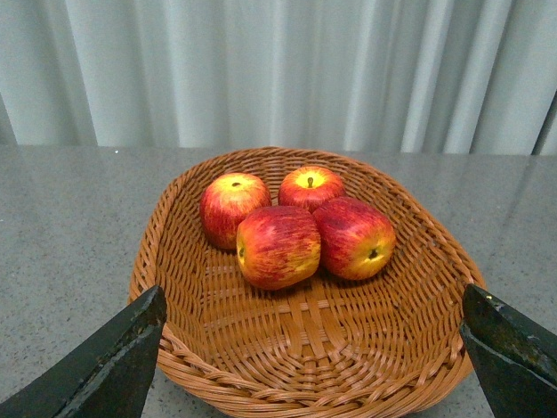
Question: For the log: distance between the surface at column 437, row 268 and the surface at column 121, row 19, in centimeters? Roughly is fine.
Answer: approx 58 centimeters

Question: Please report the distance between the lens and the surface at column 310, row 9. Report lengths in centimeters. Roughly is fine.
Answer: Roughly 56 centimeters from the viewpoint.

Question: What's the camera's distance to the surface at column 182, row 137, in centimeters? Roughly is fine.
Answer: Its depth is about 63 centimeters.

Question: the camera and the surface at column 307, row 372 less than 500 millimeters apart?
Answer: Yes.

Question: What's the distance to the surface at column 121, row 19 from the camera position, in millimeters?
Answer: I'd estimate 560 millimeters.

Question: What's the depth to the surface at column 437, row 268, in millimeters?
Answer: Somewhere near 269 millimeters.

